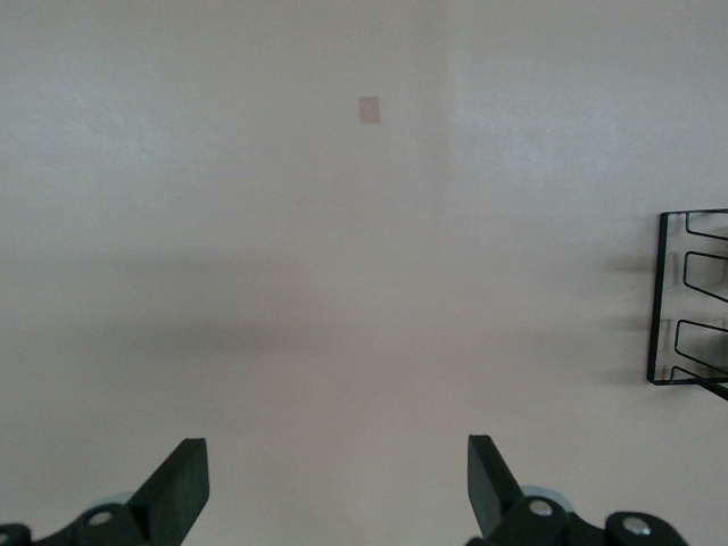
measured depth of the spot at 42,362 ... 22.7 in
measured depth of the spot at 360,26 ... 19.6 in
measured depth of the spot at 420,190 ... 21.1 in
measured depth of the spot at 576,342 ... 22.6 in
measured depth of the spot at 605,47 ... 19.8 in
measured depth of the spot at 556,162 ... 20.8 in
